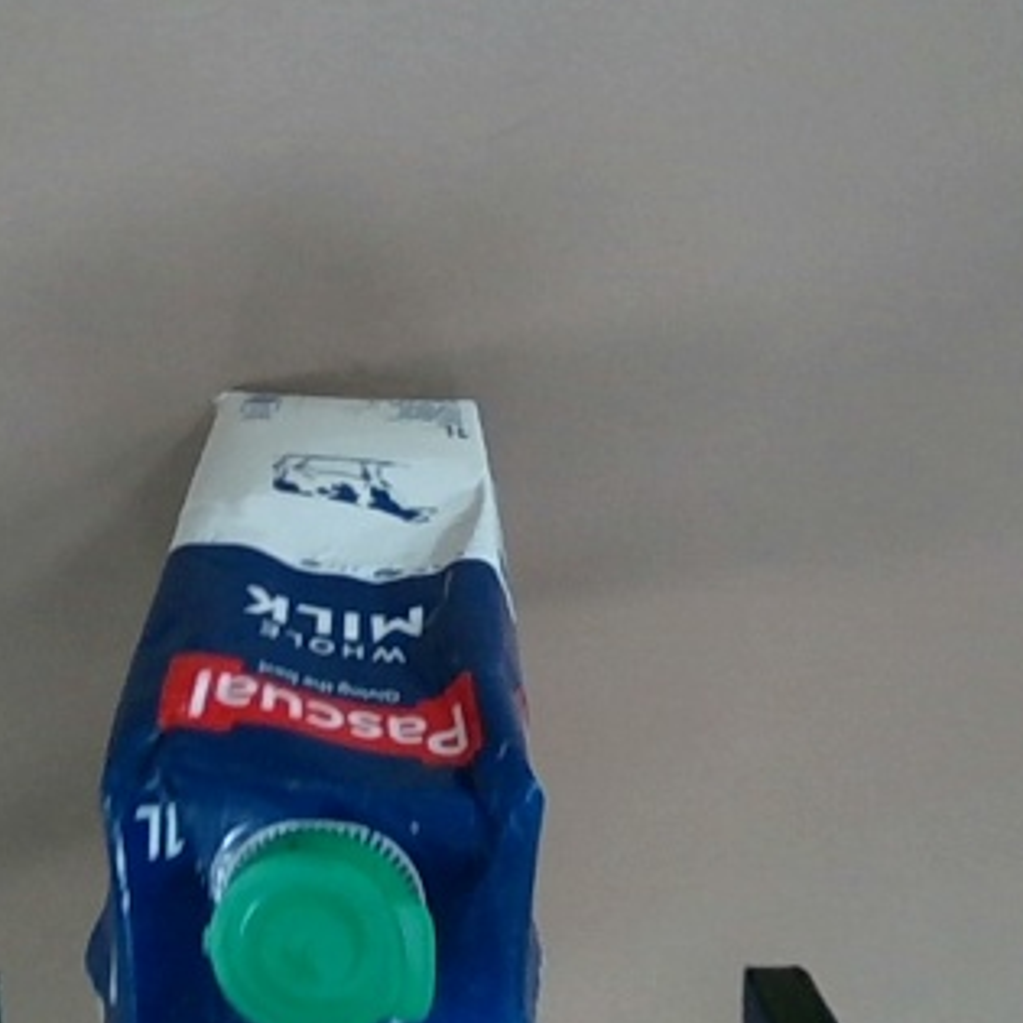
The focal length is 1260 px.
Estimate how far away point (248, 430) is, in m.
0.333
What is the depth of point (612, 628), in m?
0.402
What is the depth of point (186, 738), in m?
0.204
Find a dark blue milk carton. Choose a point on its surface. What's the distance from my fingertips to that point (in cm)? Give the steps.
Where the fingertips would meet: pixel (372, 992), depth ≈ 16.4 cm
Dark blue milk carton: pixel (313, 959), depth ≈ 19.0 cm
Ahead = object depth − fingertip depth = 19.0 − 16.4 = 2.6 cm
Right of the fingertips ≈ -1.1 cm
Down from the fingertips ≈ 0.5 cm
Total distance = √(ahead² + right² + down²) = √(2.6² + (-1.1)² + 0.5²) = 2.9 cm
